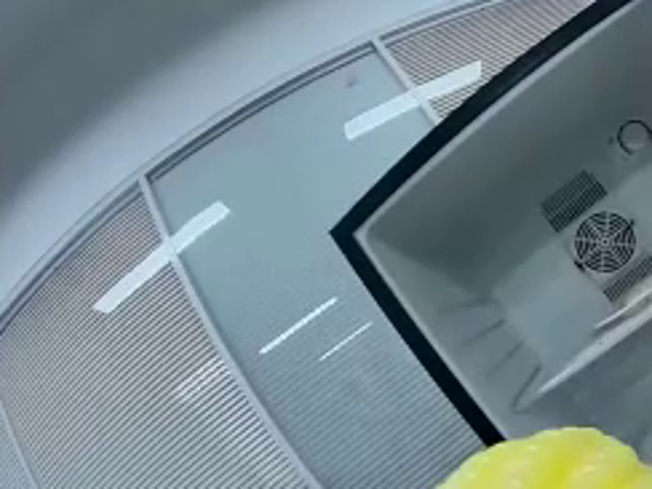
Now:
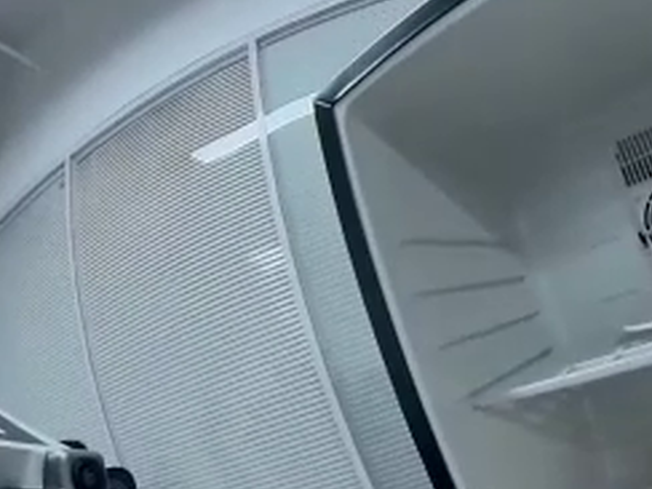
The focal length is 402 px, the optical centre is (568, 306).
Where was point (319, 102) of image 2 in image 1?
[337, 236]
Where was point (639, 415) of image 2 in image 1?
[618, 389]
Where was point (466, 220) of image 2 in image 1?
[458, 289]
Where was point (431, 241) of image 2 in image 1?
[449, 309]
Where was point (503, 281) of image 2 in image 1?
[495, 325]
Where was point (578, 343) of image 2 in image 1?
[558, 353]
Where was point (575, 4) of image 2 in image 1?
[509, 131]
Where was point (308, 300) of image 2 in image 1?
[274, 412]
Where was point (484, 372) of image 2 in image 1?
[514, 386]
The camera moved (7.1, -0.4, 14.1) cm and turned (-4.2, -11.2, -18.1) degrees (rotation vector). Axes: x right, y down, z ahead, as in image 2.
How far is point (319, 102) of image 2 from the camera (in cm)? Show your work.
In image 1: (337, 236)
Lens distortion: too large to triangulate
Depth by eye: about 25.7 cm
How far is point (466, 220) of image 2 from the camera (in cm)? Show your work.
In image 1: (458, 289)
Lens distortion: small
Corrected for the turn = (458, 289) rotated by (4.2, 11.2, 18.1) degrees = (552, 240)
Disparity in x = 552 - 466 = 86 px
Pixels from centre = 552 - 568 = -16 px
Depth = (focal length * move right - pixels from centre * move ahead) / disparity = (402 * 7.1 - (-16) * 14.1) / 86 = (2854.2 - (-225.6)) / 86 = 3079.8 / 86 = 35.8 cm
